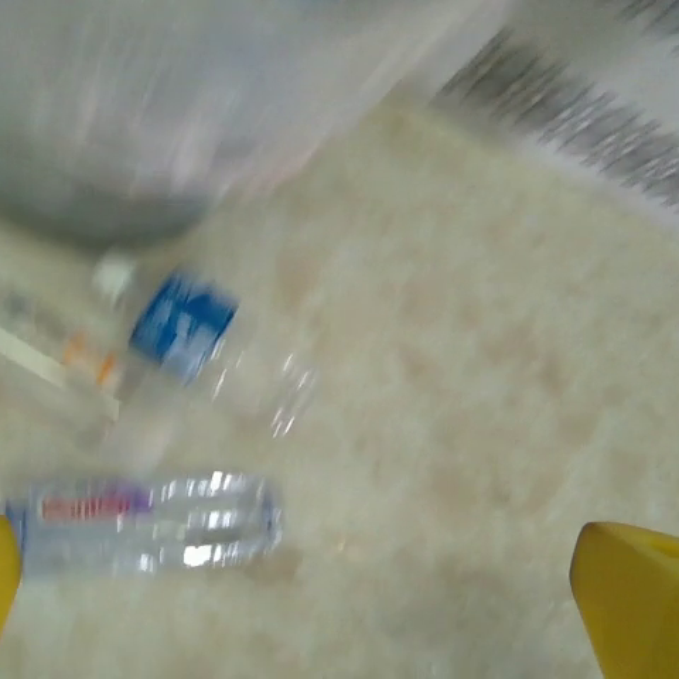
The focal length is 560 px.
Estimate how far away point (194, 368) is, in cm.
35.0
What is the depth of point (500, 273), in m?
0.535
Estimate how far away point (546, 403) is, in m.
0.531
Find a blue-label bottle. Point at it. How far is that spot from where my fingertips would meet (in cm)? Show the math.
Where the fingertips would meet: pixel (295, 547), depth ≈ 9.4 cm
Blue-label bottle: pixel (184, 330), depth ≈ 34.1 cm
Forward = object depth − fingertip depth = 34.1 − 9.4 = 24.7 cm
Right of the fingertips ≈ -6.6 cm
Down from the fingertips ≈ -4.3 cm
Distance = √(forward² + right² + down²) = √(24.7² + (-6.6)² + (-4.3)²) = 25.9 cm
